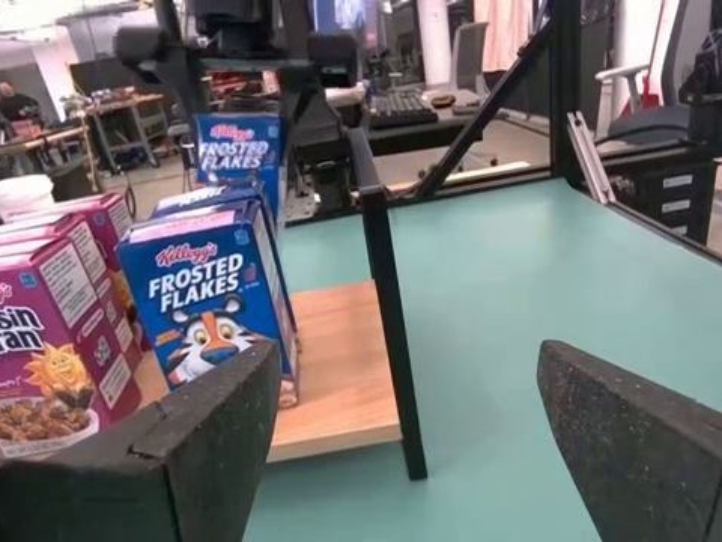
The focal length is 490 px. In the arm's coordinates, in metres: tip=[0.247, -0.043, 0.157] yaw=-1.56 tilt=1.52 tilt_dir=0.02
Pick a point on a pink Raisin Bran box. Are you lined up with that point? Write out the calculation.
Pink Raisin Bran box: at (9, 310)
Where the gripper would land if lowered straight down: below the picture
Error right in the picture ≈ -0.210 m
Error up in the picture ≈ 0.137 m
Picture right, in the arm's axes = (cos(yaw), sin(yaw)) = (cos(-1.56), sin(-1.56)) = (0.011, -1.000)
Picture up, in the arm's axes = (-sin(yaw), cos(yaw)) = (1.000, 0.011)
Move = error right × picture right + error up × picture up = -0.210 × (0.011, -1.000) + 0.137 × (1.000, 0.011) = (0.135, 0.212) m
Target = tip + move = (0.247, -0.043) + (0.135, 0.212) = (0.382, 0.169) m
Distance to move = √(0.135² + 0.212²) = 0.251 m
Lined up (within 0.02 m)? 0.251 ≥ 0.02, so no
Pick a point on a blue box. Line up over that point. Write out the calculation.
Blue box: at (239, 136)
Where the gripper would land if lowered straight down: below the picture
Error right in the picture ≈ -0.109 m
Error up in the picture ≈ 0.303 m
Picture right, in the arm's axes = (cos(yaw), sin(yaw)) = (cos(-1.56), sin(-1.56)) = (0.011, -1.000)
Picture up, in the arm's axes = (-sin(yaw), cos(yaw)) = (1.000, 0.011)
Move = error right × picture right + error up × picture up = -0.109 × (0.011, -1.000) + 0.303 × (1.000, 0.011) = (0.302, 0.112) m
Target = tip + move = (0.247, -0.043) + (0.302, 0.112) = (0.549, 0.069) m
Distance to move = √(0.302² + 0.112²) = 0.322 m
Lined up to begin with (within 0.02 m)? 0.322 ≥ 0.02, so no
